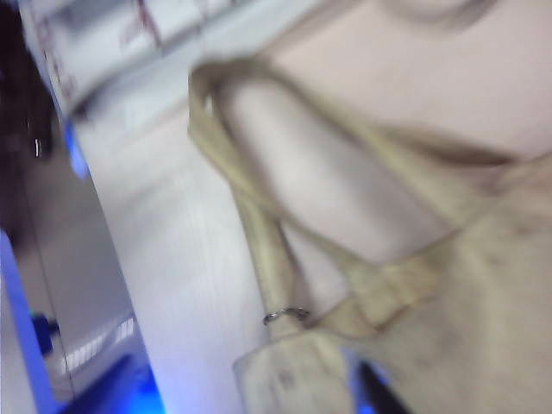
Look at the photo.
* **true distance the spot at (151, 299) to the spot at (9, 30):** 48.7 inches
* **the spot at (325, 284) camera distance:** 11.4 inches
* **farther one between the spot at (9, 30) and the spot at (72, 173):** The spot at (72, 173)
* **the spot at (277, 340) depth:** 9.8 inches
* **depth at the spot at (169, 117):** 15.3 inches
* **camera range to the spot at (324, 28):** 14.5 inches
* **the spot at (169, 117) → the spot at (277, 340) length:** 9.7 inches
